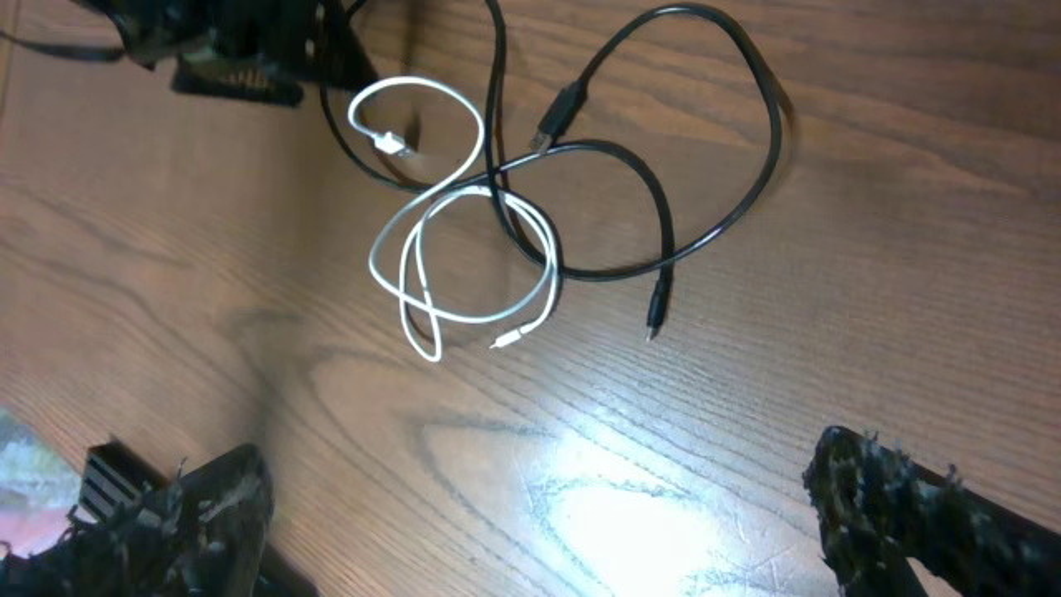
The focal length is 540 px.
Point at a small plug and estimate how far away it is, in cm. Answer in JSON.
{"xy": [569, 100], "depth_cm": 30.5}
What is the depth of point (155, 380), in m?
0.501
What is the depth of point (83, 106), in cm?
56.5
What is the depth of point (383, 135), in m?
0.358
